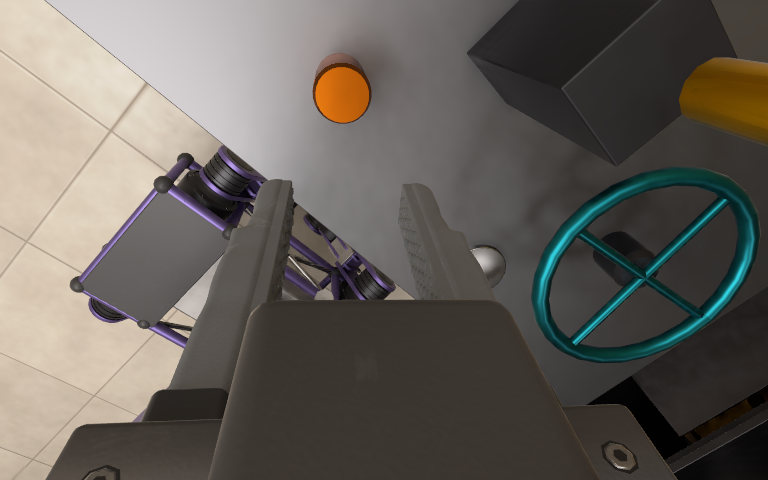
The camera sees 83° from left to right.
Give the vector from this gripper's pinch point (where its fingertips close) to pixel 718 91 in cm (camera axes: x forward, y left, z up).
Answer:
(5.3, -18.5, 6.1)

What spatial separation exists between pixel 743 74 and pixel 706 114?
0.024 m

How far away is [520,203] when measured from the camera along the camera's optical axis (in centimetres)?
58.7

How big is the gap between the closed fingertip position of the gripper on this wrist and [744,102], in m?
0.198

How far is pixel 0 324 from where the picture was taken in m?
1.529

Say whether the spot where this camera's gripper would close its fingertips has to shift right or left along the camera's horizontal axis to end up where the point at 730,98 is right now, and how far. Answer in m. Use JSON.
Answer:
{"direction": "right", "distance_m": 0.186}

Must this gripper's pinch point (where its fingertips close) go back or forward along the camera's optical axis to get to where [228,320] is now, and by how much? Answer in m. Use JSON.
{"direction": "back", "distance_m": 0.076}

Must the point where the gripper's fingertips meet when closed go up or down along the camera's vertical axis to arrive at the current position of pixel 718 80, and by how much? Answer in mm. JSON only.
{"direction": "up", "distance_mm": 67}

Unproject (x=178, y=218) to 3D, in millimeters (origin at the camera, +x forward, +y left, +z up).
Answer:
(838, 398, 42)

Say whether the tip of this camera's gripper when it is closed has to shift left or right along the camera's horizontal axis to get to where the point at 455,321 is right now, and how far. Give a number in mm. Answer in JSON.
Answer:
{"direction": "right", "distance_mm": 22}

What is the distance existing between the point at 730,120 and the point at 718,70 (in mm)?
30

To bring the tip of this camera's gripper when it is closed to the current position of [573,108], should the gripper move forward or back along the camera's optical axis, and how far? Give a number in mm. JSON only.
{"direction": "forward", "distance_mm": 128}

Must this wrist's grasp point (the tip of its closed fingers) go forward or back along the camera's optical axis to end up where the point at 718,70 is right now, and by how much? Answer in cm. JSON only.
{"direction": "forward", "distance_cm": 5.8}

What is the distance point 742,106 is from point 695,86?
0.033 m

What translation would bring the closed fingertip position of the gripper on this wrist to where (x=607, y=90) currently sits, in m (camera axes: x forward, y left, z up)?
(0.123, -0.165, 0.086)

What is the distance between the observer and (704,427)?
4.537 ft

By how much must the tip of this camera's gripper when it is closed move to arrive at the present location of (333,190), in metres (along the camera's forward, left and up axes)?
(0.381, 0.050, 0.048)

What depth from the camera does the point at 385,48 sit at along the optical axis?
47.5cm

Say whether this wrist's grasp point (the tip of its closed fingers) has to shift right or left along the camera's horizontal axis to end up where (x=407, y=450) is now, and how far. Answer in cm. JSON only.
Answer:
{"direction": "right", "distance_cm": 1.6}

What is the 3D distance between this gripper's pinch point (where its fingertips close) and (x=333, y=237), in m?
0.976
